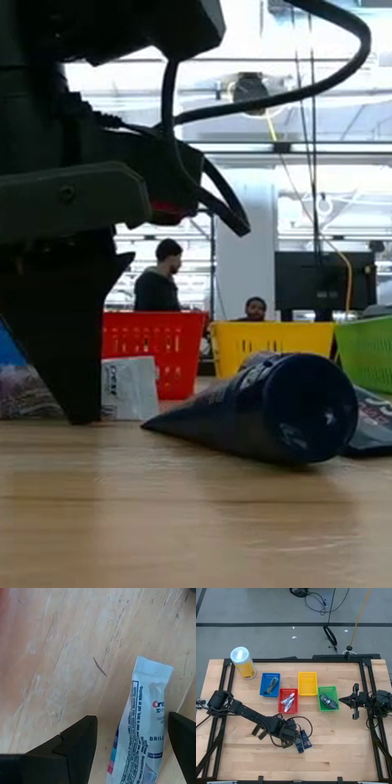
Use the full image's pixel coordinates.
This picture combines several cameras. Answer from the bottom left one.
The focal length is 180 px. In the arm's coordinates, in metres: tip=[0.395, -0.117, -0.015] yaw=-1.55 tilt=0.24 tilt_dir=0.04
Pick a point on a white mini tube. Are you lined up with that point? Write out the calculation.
White mini tube: pixel (141, 725)
Spot straight below the gripper: (132, 718)
Error right in the picture ≈ 0.003 m
Error up in the picture ≈ 0.002 m
Picture right, in the arm's axes = (cos(yaw), sin(yaw)) = (cos(-1.55), sin(-1.55)) = (0.021, -1.000)
Picture up, in the arm's axes = (-sin(yaw), cos(yaw)) = (1.000, 0.021)
Move = error right · picture right + error up · picture up = 0.003 · (0.021, -1.000) + 0.002 · (1.000, 0.021) = (0.002, -0.003) m
New position = tip + move = (0.395, -0.117) + (0.002, -0.003) = (0.397, -0.120) m
Length of the move = √(0.002² + (-0.003)²) = 0.004 m
Lined up (within 0.02 m)? 0.004 < 0.02, so yes
